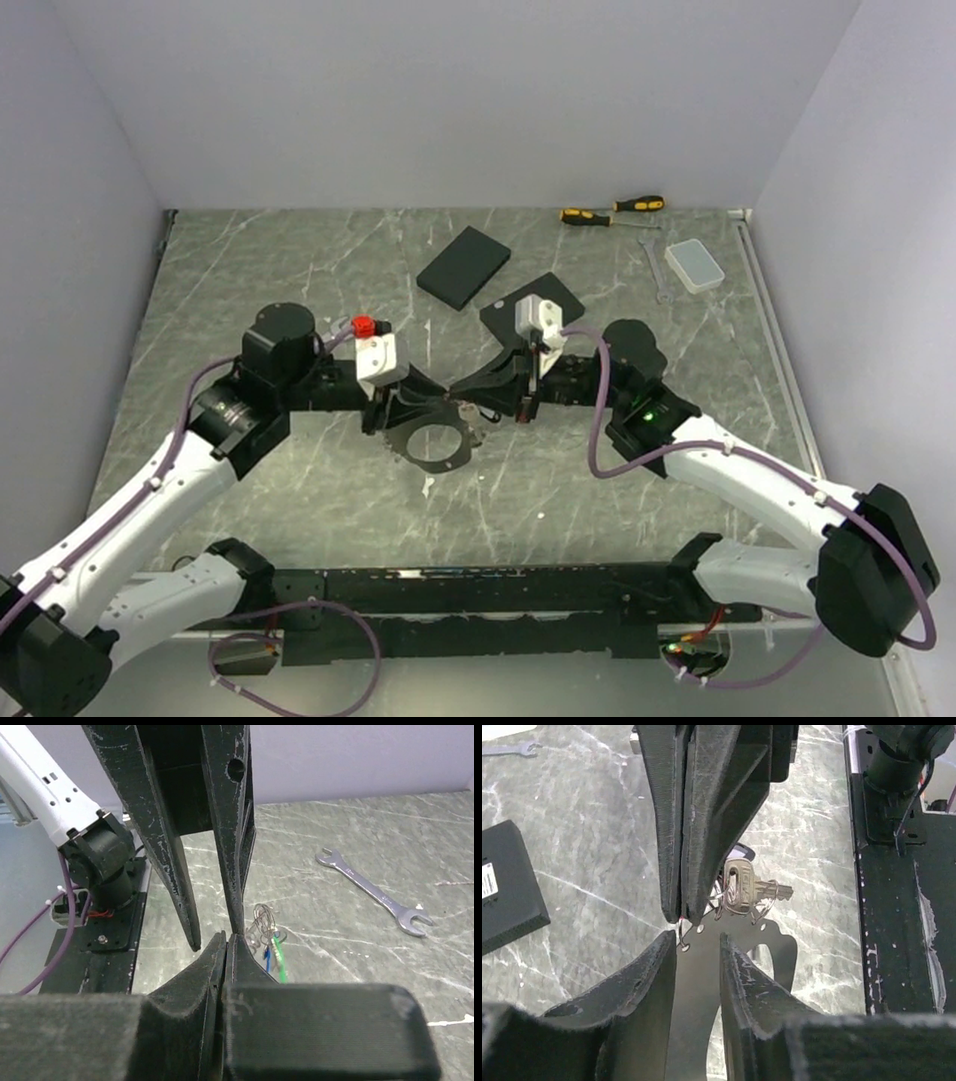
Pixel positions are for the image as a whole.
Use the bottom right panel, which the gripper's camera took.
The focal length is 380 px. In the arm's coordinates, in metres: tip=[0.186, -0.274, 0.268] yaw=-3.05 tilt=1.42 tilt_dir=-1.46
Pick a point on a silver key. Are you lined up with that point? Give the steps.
Silver key: pixel (744, 892)
Where the gripper would land, going straight down: (698, 939)
Error right in the picture ≈ 0.019 m
Error up in the picture ≈ 0.023 m
Picture right, in the arm's axes = (cos(yaw), sin(yaw)) = (cos(-3.05), sin(-3.05)) = (-0.996, -0.091)
Picture up, in the arm's axes = (-sin(yaw), cos(yaw)) = (0.091, -0.996)
Move = error right · picture right + error up · picture up = 0.019 · (-0.996, -0.091) + 0.023 · (0.091, -0.996) = (-0.017, -0.025) m
Goal = tip + move = (0.186, -0.274) + (-0.017, -0.025) = (0.169, -0.299) m
Length of the move = √((-0.017)² + (-0.025)²) = 0.030 m
Lined up (within 0.02 m)? 0.030 ≥ 0.02, so no
